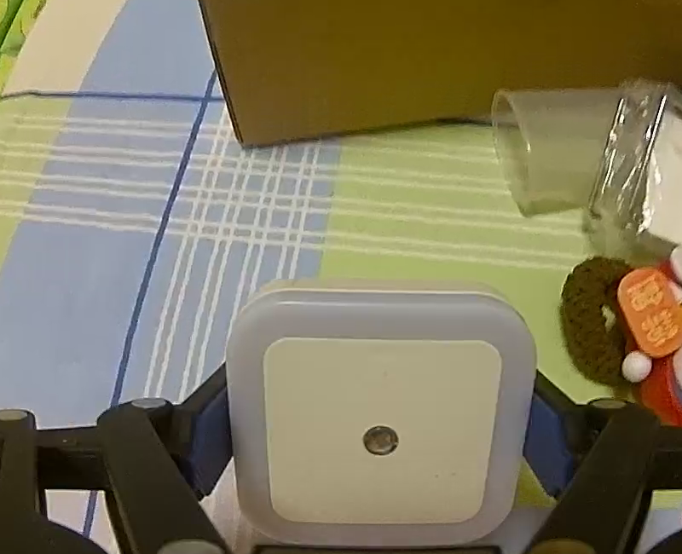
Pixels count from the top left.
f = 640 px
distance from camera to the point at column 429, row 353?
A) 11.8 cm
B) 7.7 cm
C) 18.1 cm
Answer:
A) 11.8 cm
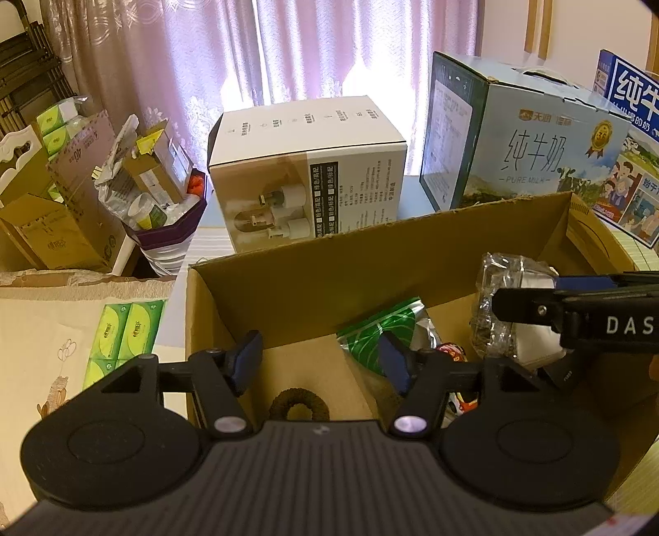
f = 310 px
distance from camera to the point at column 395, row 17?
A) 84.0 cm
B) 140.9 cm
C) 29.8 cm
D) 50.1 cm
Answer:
A) 84.0 cm
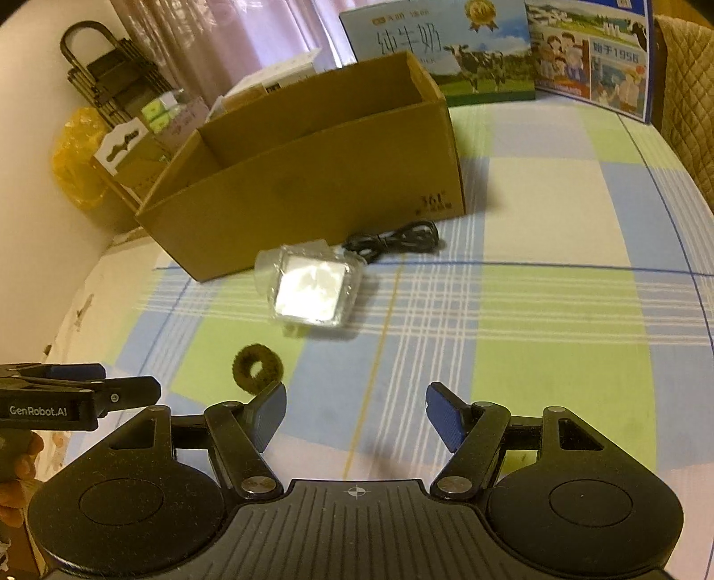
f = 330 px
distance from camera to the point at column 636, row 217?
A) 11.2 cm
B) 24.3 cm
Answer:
B) 24.3 cm
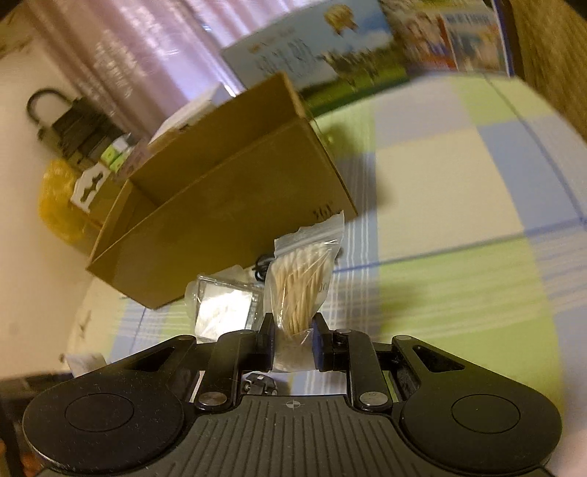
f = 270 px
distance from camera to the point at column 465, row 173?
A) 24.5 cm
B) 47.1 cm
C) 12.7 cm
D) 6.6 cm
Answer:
A) 24.5 cm
